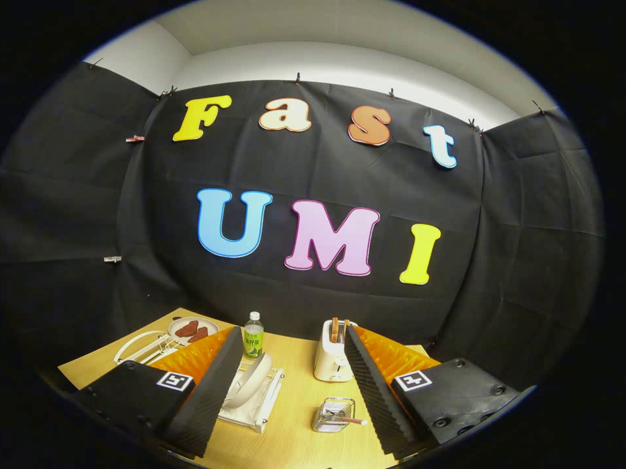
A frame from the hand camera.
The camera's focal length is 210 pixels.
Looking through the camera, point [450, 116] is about 83.6 cm away.
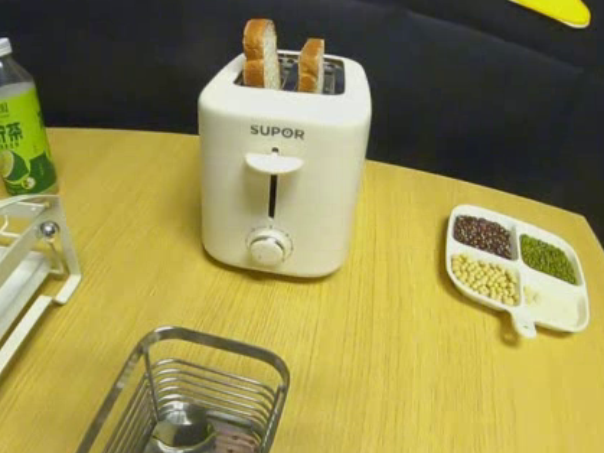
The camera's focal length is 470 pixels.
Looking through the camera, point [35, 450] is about 22.3 cm away.
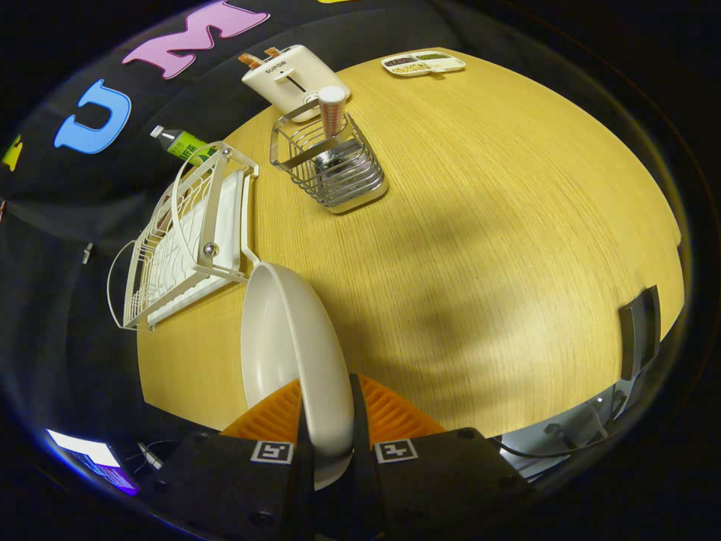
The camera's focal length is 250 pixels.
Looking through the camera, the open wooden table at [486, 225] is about 17.9 cm away.
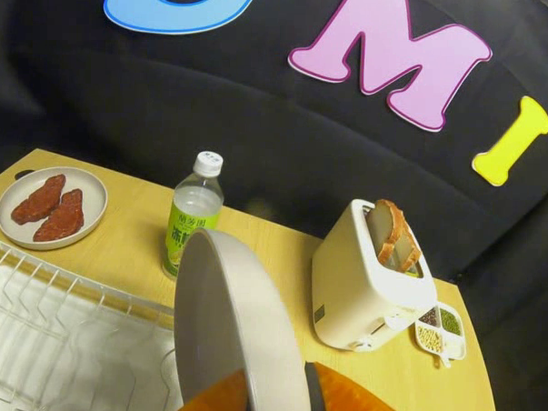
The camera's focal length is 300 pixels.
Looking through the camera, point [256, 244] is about 52.7 cm away.
